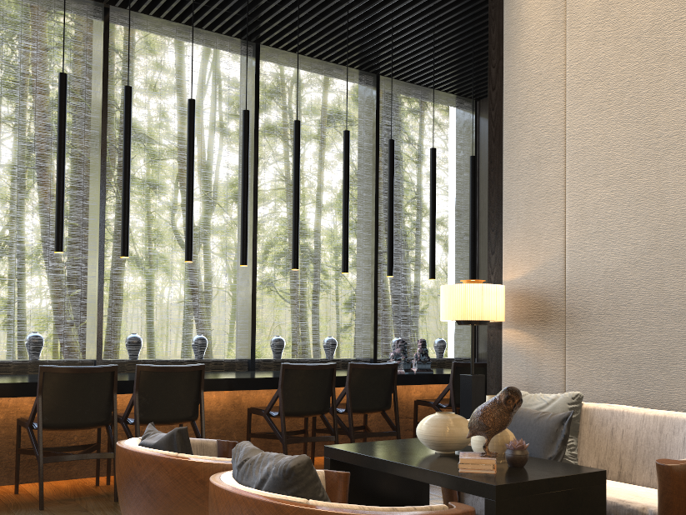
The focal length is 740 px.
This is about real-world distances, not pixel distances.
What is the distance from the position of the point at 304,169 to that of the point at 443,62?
1530 centimetres

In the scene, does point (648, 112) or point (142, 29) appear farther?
point (142, 29)

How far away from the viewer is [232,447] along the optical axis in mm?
3113

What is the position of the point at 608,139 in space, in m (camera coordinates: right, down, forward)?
(1.41, -0.62, 3.99)

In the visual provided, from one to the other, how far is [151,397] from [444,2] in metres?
4.26

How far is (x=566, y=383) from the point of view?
13.4 ft

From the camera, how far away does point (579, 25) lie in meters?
4.22

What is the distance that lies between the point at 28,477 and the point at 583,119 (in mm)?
4162

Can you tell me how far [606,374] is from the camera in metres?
3.86

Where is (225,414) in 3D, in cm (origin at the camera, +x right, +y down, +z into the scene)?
(-92, 123, 569)

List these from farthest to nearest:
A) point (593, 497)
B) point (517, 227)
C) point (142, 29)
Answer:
point (142, 29) → point (517, 227) → point (593, 497)

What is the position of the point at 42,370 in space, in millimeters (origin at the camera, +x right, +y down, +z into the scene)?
(-1750, 656, 4235)

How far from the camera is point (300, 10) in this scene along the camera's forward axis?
6.88 meters

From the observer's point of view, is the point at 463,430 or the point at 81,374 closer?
the point at 463,430

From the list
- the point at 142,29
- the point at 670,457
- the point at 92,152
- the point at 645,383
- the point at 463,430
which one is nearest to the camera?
the point at 463,430

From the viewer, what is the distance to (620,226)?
3.88m

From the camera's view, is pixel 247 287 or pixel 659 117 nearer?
pixel 659 117

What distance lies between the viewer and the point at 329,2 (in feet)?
21.9

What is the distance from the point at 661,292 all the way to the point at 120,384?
11.1 feet

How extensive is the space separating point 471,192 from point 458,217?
1857mm

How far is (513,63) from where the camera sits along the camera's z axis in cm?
462

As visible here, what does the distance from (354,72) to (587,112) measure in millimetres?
4510

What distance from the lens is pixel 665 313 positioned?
11.9 ft
